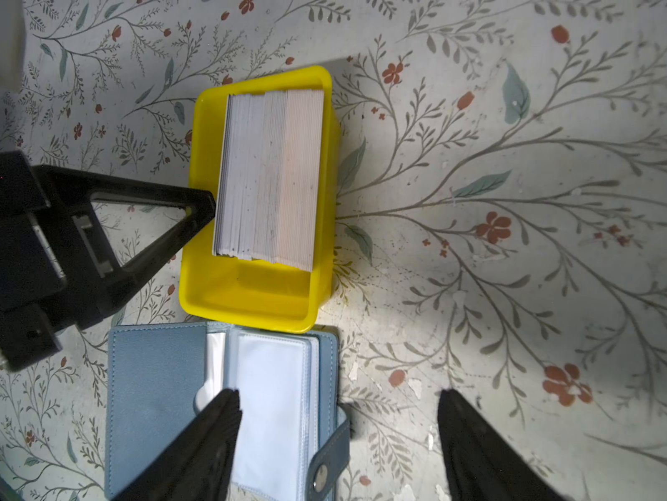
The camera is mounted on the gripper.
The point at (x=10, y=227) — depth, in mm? Depth: 94 mm.
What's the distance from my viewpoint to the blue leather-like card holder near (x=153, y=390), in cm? Somewhere near 18.1 cm.
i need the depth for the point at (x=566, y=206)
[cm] Its depth is about 13.2 cm.
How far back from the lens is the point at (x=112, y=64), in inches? Looks like 11.4 in.
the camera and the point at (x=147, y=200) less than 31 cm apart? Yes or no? Yes.
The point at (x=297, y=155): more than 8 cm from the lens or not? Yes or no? Yes.
